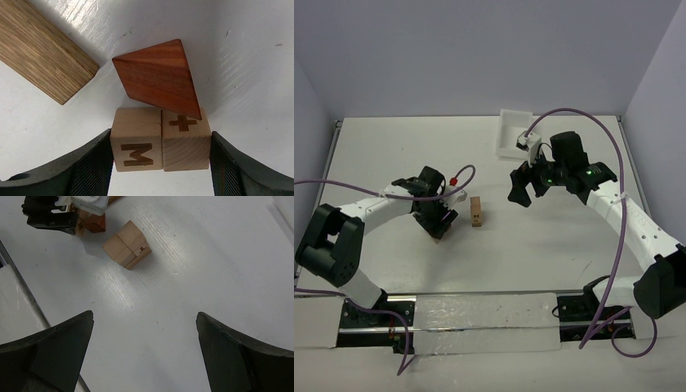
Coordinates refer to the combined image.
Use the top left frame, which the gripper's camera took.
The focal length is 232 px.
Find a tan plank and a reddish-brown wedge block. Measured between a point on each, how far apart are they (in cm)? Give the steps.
Tan plank: pixel (33, 40), depth ≈ 11.4 cm
Reddish-brown wedge block: pixel (157, 78), depth ≈ 11.5 cm
Offset in the image plane ≈ 6.4 cm
Depth offset = 11.5 - 11.4 = 0.1 cm
Straight-line distance = √(offset in the image plane² + depth offset²) = √(6.4² + 0.1²) = 6.4 cm
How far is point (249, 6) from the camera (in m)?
0.12
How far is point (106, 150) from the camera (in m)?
0.13
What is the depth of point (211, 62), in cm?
14.1
